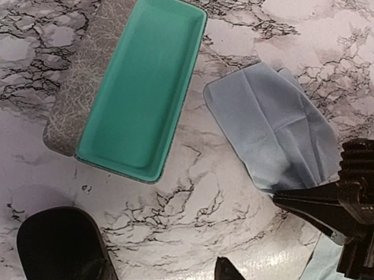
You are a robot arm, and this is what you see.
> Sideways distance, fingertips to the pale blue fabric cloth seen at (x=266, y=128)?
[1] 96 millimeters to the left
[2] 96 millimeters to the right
2
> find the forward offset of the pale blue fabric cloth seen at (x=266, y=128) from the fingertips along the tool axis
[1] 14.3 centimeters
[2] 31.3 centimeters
1
